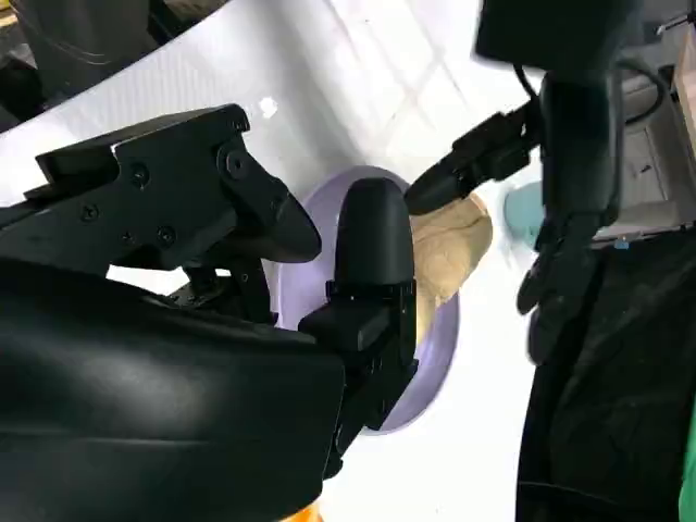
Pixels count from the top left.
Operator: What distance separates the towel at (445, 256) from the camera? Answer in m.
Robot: 0.315 m.
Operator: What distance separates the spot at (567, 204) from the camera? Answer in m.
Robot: 0.207 m.
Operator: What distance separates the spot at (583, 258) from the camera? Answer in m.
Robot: 0.216 m.
